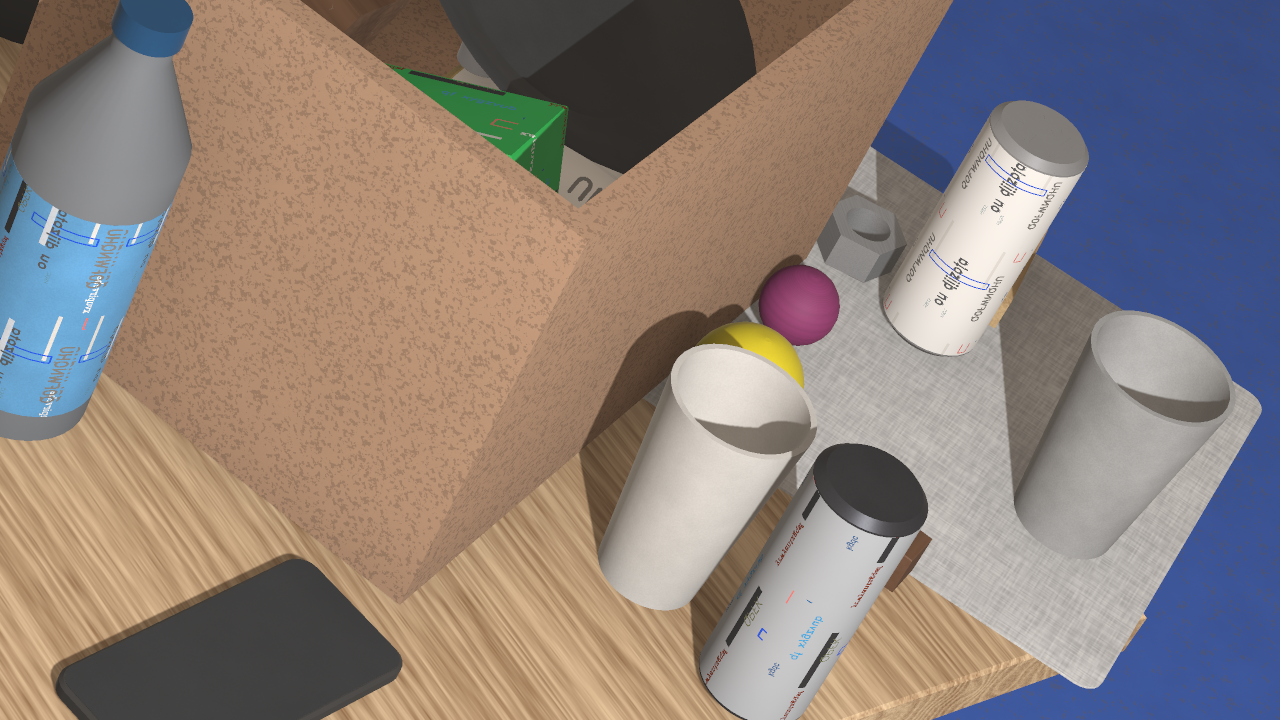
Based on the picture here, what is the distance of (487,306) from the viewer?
1.524 m

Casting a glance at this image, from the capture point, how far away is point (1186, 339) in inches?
70.95

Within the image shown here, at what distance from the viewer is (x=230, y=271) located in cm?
158.7

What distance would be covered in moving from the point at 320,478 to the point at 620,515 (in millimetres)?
141

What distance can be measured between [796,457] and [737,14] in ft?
0.879

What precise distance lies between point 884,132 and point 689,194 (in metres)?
1.630

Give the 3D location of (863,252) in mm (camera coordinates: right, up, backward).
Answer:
(113, 54, -1902)

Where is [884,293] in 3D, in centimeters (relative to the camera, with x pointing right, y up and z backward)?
(12.4, 3.4, -190.7)

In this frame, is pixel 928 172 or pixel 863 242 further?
pixel 928 172

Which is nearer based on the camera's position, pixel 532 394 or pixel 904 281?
pixel 532 394

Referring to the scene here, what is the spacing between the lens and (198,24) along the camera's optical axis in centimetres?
153.8

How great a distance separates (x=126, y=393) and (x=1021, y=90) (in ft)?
5.870

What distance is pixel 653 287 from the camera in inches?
64.69

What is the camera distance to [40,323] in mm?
1558

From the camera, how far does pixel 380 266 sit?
1.544m

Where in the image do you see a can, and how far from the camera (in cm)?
(813, 582), 159.3 cm

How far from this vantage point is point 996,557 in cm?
179.8

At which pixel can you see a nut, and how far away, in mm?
(861, 239), 1904 mm

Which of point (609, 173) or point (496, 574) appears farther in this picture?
point (609, 173)
